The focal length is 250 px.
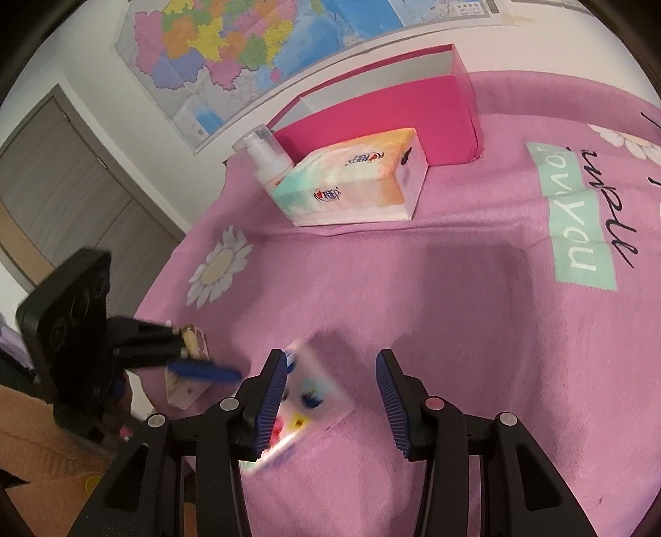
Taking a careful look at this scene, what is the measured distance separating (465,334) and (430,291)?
0.121ft

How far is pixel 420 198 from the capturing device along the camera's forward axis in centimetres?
20.2

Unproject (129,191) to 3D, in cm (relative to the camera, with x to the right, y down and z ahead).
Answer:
(-116.5, -56.8, 102.8)

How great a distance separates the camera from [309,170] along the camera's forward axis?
21.2 cm

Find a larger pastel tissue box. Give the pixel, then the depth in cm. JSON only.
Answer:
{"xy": [351, 177], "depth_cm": 17.7}

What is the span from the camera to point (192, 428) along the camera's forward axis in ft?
0.218

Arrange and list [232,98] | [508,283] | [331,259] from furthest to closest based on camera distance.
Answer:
1. [232,98]
2. [331,259]
3. [508,283]

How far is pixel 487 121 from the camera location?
8.54 inches

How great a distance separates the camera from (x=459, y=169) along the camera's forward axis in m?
0.200

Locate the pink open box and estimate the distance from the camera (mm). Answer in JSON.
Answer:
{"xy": [383, 103], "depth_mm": 179}

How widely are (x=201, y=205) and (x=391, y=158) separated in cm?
115.4

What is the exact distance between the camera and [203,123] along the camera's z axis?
1.830 feet

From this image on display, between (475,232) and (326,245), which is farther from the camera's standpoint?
(326,245)

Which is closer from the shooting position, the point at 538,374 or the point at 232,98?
the point at 538,374

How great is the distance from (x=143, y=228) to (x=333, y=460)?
1570mm

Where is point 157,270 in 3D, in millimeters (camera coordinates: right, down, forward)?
(-1037, -120, 1246)

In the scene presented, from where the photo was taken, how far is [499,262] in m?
0.133

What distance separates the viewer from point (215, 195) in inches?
35.63

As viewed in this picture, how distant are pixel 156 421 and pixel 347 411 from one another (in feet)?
0.323

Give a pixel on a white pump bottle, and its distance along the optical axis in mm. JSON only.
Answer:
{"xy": [264, 157], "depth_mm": 232}
